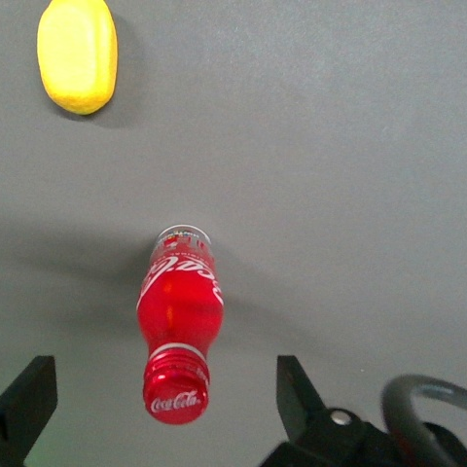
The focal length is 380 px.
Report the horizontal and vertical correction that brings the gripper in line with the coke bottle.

right by 0.3 inches, up by 0.6 inches

